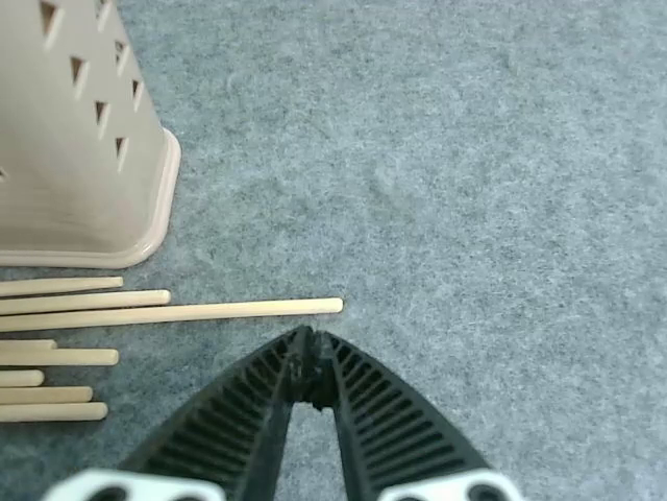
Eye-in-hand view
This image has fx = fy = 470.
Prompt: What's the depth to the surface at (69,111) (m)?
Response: 0.127 m.

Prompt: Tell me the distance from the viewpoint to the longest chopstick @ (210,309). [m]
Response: 0.176 m.

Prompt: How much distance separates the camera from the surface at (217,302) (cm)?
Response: 18.1 cm.

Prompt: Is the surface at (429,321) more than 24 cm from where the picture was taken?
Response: Nope.

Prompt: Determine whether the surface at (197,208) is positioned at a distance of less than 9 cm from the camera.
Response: Nope.

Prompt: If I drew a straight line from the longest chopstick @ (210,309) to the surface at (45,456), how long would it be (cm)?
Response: 6.9 cm.

